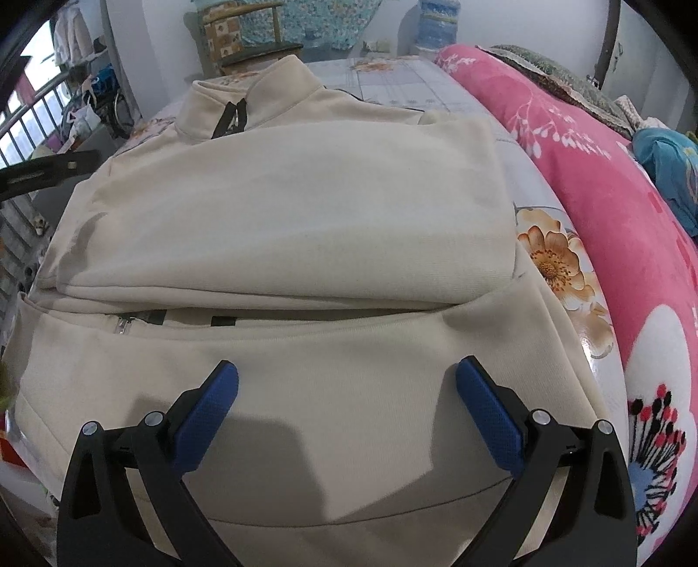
which of the jacket @ (x=284, y=210) and the point at (x=480, y=143) does the camera see from farther away
Answer: The more distant is the point at (x=480, y=143).
Distance from camera to the point at (x=161, y=183) minus distance to the point at (x=560, y=412): what is it?
Answer: It's 10.0 centimetres farther away.
Report the depth value at the point at (x=529, y=425).
Answer: Roughly 6.1 centimetres from the viewpoint.
Work out how far the point at (x=459, y=403) is from the camera's viewpoint.
Answer: It's roughly 10.1 centimetres from the lens.
